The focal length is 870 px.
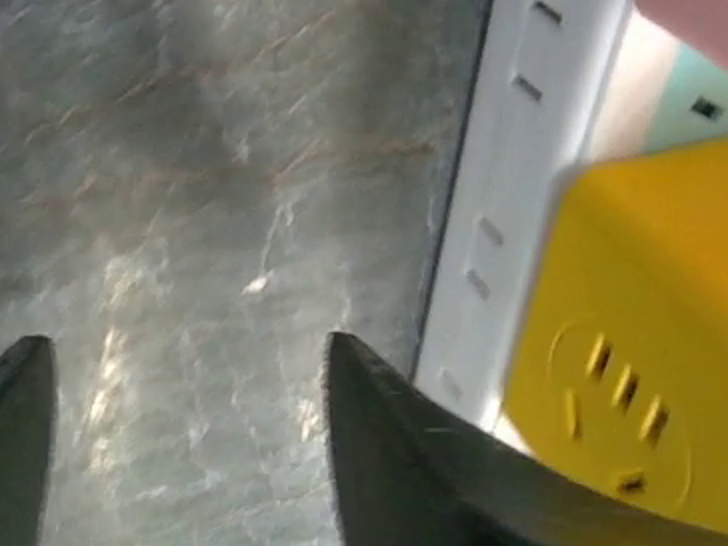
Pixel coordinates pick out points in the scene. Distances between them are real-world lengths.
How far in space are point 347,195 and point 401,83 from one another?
2.4cm

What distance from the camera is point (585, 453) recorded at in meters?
0.150

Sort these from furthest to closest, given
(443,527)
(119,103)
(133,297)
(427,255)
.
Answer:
1. (427,255)
2. (133,297)
3. (119,103)
4. (443,527)

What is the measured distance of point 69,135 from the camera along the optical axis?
0.128 metres

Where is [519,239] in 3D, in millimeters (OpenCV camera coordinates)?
(26, -6, 157)

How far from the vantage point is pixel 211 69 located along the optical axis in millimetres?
132

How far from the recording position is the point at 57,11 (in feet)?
0.376

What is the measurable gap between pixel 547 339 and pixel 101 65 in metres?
0.087

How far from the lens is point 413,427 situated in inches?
4.08

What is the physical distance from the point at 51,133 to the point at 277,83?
0.037m

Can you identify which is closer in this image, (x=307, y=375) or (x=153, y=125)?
(x=153, y=125)

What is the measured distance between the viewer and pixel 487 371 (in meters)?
0.175

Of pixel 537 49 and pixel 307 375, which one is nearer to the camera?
pixel 537 49

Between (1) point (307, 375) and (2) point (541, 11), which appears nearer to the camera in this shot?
(2) point (541, 11)

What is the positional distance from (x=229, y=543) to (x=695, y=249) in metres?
0.149

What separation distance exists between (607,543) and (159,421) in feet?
0.424

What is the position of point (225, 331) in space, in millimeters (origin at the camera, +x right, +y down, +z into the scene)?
(-28, 12, 173)

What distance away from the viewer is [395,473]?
9.7 cm

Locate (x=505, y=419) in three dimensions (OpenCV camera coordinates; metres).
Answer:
(0.025, 0.027, 0.172)

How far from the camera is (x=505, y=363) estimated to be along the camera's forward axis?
0.168m

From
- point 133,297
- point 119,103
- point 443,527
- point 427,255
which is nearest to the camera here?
point 443,527

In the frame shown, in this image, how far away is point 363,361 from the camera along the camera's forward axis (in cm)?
12.7
